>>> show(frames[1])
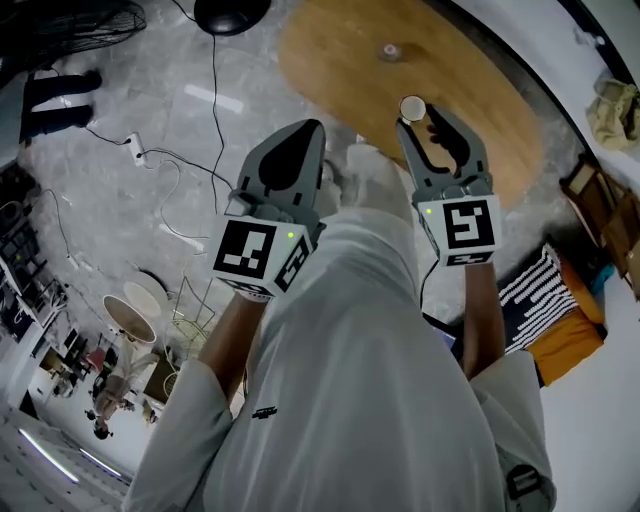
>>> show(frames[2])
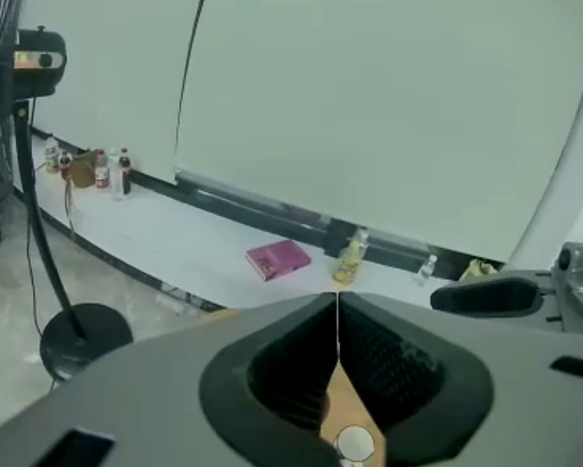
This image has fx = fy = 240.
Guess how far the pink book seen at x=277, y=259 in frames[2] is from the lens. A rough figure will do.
102 centimetres
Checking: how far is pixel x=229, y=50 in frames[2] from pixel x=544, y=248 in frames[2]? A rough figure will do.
159 centimetres
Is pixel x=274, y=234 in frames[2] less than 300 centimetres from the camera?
yes
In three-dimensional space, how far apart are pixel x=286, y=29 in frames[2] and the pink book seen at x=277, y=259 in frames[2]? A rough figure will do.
90 centimetres
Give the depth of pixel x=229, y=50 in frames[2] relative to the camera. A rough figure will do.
74 centimetres
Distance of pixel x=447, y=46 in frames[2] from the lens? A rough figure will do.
56 centimetres
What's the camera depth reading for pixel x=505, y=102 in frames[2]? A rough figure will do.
60 centimetres
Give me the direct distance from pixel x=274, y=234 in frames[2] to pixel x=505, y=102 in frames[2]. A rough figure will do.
119 centimetres
